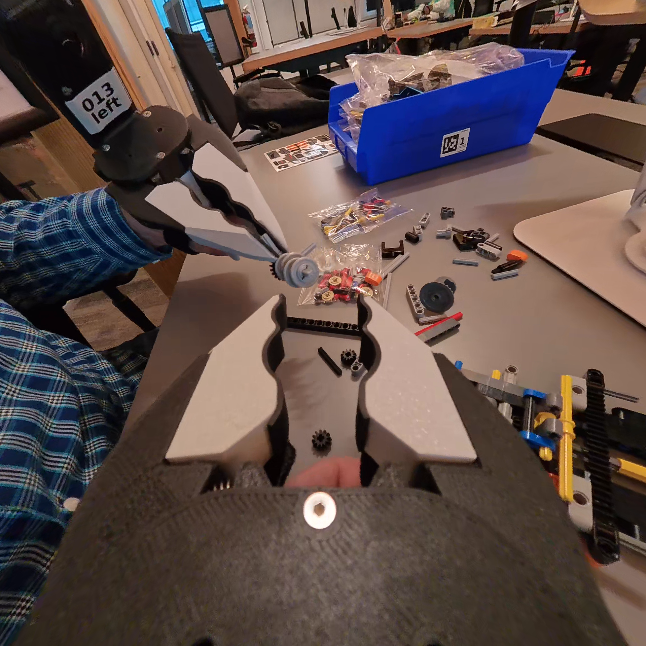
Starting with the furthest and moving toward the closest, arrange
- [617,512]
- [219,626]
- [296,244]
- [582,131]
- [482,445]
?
[582,131] > [296,244] > [617,512] > [482,445] > [219,626]

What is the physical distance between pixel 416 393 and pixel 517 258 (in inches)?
10.02

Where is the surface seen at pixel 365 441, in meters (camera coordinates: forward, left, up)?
(0.076, -0.012, -0.033)

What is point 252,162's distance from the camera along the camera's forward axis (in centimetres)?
62.7

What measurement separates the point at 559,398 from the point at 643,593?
0.270 feet

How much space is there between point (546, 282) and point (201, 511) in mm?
299

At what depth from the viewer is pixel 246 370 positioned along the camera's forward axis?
0.085 metres

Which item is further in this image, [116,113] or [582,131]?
[582,131]

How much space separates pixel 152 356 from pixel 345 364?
19.2 cm

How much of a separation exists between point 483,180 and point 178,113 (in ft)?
1.242

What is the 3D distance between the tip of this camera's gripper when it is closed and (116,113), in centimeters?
20.7

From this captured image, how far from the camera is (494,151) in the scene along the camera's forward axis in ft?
1.401

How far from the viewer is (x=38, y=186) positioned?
1961mm

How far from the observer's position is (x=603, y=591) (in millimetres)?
119

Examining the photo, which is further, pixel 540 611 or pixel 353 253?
pixel 353 253

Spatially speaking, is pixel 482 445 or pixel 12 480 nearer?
pixel 482 445

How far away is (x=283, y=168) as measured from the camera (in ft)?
1.824

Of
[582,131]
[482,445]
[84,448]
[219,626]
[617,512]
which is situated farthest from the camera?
[582,131]

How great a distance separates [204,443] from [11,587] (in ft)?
0.550

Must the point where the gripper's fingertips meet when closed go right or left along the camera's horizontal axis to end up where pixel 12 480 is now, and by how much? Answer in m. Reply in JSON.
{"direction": "left", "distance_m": 0.158}

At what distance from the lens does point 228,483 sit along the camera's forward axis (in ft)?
0.218

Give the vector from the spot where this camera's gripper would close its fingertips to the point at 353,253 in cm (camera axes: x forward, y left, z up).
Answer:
(14.9, -3.3, 6.3)

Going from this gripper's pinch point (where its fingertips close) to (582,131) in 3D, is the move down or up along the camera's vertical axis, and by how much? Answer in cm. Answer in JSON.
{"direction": "up", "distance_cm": 28.4}

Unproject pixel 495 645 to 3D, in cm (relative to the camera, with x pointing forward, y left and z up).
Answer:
(3.6, -2.3, -4.3)

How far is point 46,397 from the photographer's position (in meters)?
0.181

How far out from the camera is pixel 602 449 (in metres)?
0.138

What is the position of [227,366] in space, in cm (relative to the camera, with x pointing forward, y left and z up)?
(8.6, 3.0, -1.4)
